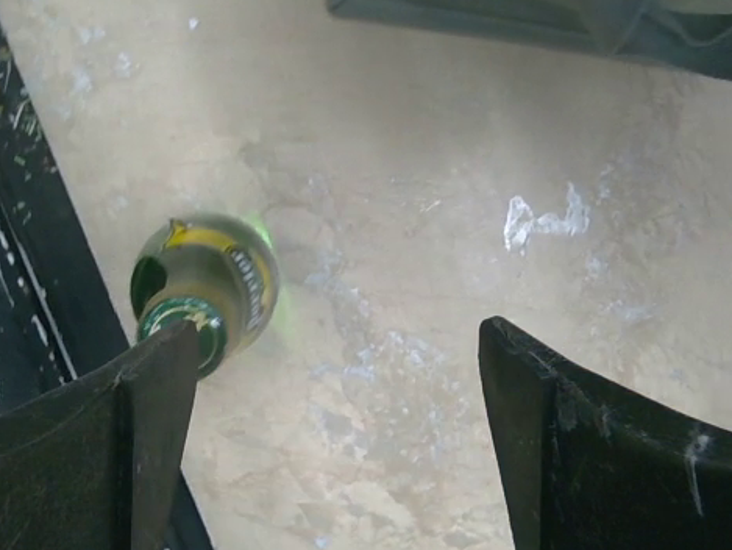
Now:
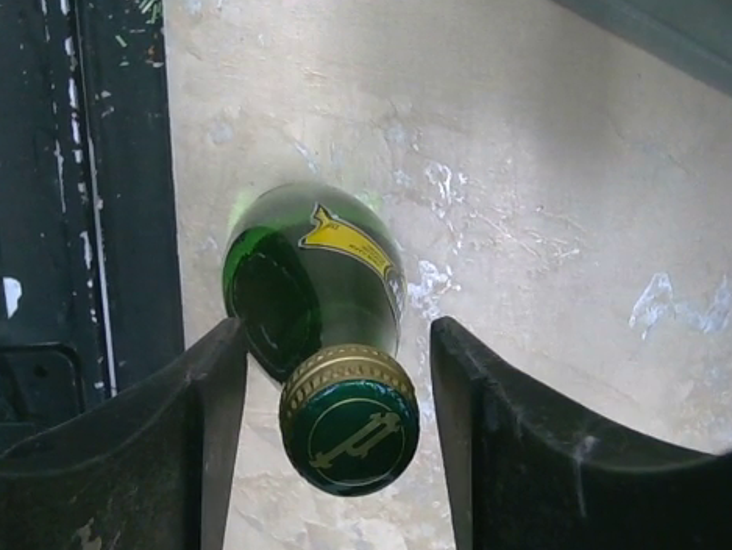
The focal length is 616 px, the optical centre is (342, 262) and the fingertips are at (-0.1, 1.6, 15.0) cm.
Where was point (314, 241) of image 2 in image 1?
[169, 245]
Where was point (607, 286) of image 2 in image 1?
[475, 222]
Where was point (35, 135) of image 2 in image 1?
out of view
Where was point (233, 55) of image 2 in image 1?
[106, 141]
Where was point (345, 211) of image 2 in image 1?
[216, 225]
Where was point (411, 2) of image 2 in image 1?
[231, 56]
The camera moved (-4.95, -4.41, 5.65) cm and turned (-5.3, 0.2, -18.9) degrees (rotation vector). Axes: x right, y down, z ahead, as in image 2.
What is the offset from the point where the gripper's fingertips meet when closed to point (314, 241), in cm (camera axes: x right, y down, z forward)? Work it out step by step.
Match in image 1: (169, 245)
Lens distortion: small
With the camera's turn undone = (169, 245) rotated by (5.3, -0.2, 18.9) degrees = (189, 132)
Shift in x = 189 - 314 = -125 px
Pixels from centre = 189 - 342 = -153 px
Depth = (focal length × move right - pixels from centre × move ahead) / shift = (616 × (-4.95) - (-153) × 5.65) / (-125) = (-3049.2 - (-864.45)) / (-125) = -2184.75 / (-125) = 17.5 cm
Right of the camera = (x - centre x) × depth / focal length = (314 - 342) × 17.5 / 616 = -0.8 cm
Down from the camera = (y - centre y) × depth / focal length = (241 - 262) × 17.5 / 616 = -0.6 cm
Offset = (right, down, depth) - fingertips = (-0.8, -0.6, 17.5) - (-0.1, 1.6, 15.0) = (-0.7, -2.2, 2.5) cm
Between the fingers? no
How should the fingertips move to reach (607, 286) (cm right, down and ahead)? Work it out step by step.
Match in image 1: (475, 222)
Lens distortion: small
With the camera's turn undone = (475, 222) rotated by (5.3, -0.2, 18.9) degrees = (489, 211)
Shift in x = 489 - 607 = -118 px
Pixels from centre = 489 - 342 = 147 px
Depth = (focal length × move right - pixels from centre × move ahead) / shift = (616 × (-4.95) - 147 × 5.65) / (-118) = (-3049.2 - 830.55) / (-118) = -3879.75 / (-118) = 32.9 cm
Right of the camera = (x - centre x) × depth / focal length = (607 - 342) × 32.9 / 616 = 14.2 cm
Down from the camera = (y - centre y) × depth / focal length = (286 - 262) × 32.9 / 616 = 1.3 cm
Offset = (right, down, depth) - fingertips = (14.2, 1.3, 32.9) - (-0.1, 1.6, 15.0) = (14.3, -0.3, 17.9) cm
Between the fingers? no
